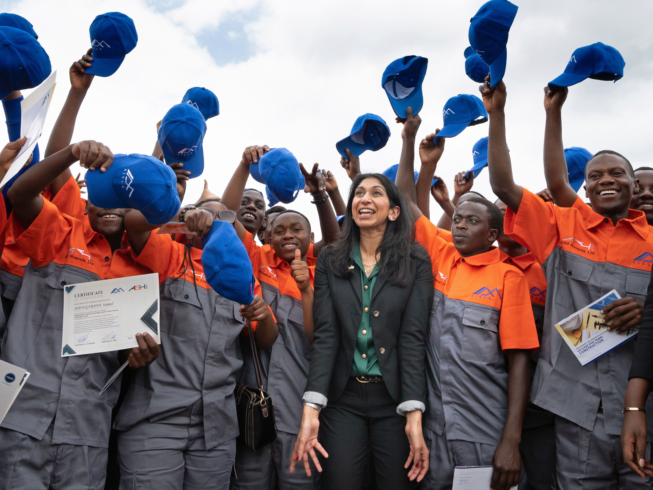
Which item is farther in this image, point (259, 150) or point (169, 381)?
point (259, 150)

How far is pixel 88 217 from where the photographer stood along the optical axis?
10.3 ft

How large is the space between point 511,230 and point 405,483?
168 cm

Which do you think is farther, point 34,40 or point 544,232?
point 544,232

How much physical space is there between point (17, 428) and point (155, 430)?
72cm

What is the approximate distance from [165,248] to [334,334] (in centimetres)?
127

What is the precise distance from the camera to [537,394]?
2.80 meters

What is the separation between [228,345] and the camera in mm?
3162

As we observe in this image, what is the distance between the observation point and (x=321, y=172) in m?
3.95

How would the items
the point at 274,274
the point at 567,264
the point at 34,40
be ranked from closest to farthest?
the point at 34,40 → the point at 567,264 → the point at 274,274

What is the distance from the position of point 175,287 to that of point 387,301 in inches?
56.1

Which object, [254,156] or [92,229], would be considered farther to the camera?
[254,156]

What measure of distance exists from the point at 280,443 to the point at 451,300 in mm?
1476

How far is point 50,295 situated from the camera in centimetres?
281

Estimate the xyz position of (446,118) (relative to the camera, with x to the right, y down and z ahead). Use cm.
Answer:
(94, -99, 374)

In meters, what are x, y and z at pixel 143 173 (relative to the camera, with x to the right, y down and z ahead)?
(-0.89, -0.34, 2.28)

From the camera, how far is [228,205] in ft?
12.0

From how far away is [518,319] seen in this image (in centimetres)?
283

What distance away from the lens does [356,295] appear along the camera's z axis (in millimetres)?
2841

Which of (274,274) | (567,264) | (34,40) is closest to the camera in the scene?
(34,40)

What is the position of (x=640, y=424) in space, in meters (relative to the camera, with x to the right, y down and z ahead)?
(1.39, 0.80, 2.14)

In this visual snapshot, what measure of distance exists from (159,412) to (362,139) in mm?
2687

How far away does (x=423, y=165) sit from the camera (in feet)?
11.9
